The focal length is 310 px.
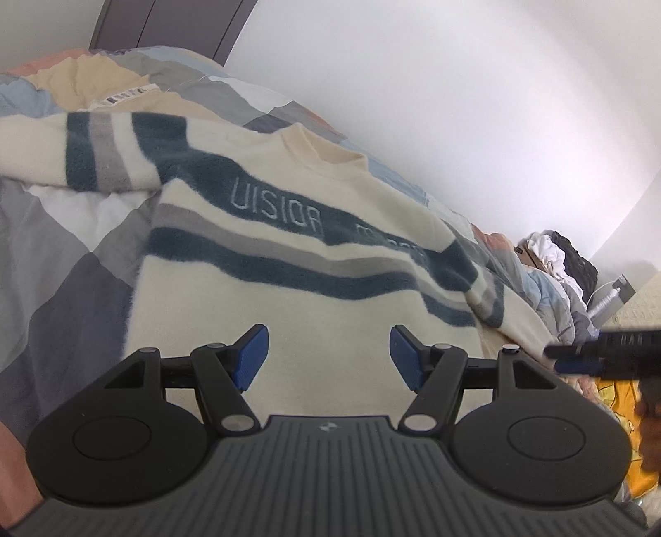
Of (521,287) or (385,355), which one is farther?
(521,287)

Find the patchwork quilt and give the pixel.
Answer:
[62, 264]

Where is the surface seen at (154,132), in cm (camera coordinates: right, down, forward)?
(-22.8, -16.6, 33.0)

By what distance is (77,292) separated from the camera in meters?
0.172

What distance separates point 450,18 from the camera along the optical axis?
2.730 feet

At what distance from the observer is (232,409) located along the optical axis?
6.4 cm

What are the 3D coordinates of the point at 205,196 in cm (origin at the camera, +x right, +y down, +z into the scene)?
(-12.7, -6.6, 29.4)

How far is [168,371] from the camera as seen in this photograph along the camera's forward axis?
0.285 feet

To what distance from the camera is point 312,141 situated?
529 mm

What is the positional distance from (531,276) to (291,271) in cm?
91.6

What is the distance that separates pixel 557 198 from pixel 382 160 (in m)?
0.860

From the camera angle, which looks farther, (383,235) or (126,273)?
(383,235)

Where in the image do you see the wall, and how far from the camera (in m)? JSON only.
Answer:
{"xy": [455, 103], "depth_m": 1.032}

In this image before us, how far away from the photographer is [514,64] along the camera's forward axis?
87.2cm

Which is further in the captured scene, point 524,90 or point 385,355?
point 524,90

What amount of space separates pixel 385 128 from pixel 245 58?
65.1 cm

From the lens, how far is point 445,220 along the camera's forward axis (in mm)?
722

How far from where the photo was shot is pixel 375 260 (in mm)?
355

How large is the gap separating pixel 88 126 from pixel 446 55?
3.824 ft

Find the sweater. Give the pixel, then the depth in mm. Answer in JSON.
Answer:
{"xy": [289, 264], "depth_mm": 305}
